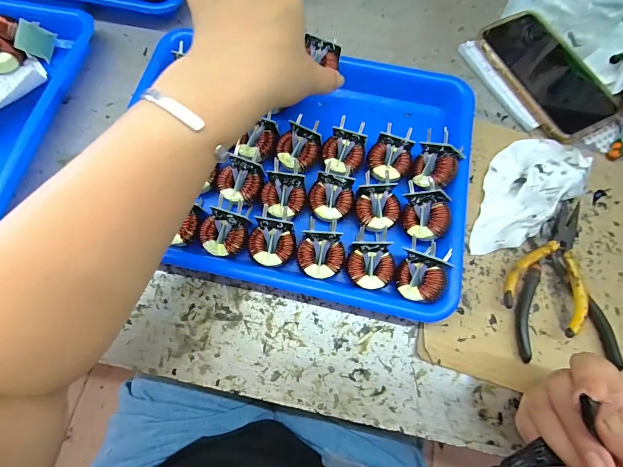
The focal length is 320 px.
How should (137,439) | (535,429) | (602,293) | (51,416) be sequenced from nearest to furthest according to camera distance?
(51,416) < (535,429) < (602,293) < (137,439)

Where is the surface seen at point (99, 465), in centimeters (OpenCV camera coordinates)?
(-22.0, 24.1, 33.4)

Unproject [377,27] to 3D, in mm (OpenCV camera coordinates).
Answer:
(81, -255, 397)

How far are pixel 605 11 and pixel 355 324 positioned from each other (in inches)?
18.09

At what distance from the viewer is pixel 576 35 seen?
382 mm

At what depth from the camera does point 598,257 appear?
30.0cm

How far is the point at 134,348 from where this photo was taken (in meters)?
0.27

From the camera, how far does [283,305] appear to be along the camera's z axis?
0.28 meters

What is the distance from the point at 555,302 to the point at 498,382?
9.1 centimetres

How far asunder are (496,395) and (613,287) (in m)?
0.15

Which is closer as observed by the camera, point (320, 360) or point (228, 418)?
point (320, 360)

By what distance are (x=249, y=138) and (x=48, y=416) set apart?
252mm

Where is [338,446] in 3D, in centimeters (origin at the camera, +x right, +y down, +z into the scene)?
(2.9, 22.8, 34.4)

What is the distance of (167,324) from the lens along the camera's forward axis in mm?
279

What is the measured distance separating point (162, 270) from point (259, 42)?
210 mm

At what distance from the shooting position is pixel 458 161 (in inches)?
11.65

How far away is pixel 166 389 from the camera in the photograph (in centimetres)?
35.0

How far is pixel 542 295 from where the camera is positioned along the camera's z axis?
0.948 ft

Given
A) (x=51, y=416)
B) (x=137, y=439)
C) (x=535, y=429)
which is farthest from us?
(x=137, y=439)

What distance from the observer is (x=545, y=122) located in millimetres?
344

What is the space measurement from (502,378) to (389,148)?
0.727ft

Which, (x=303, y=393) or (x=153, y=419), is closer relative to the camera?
(x=303, y=393)

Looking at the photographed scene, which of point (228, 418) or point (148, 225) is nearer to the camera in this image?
point (148, 225)
